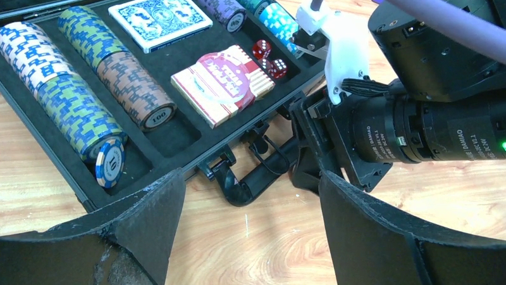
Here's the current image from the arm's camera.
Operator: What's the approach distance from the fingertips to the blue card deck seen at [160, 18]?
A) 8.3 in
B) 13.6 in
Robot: A
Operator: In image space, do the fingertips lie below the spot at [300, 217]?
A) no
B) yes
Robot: A
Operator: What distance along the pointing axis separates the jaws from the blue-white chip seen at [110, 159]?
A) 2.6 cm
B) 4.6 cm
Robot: B
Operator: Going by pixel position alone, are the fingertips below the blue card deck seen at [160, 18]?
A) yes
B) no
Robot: A
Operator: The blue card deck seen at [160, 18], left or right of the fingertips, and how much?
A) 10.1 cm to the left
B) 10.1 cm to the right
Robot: A
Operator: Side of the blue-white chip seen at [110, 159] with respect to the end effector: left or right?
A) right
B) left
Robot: B
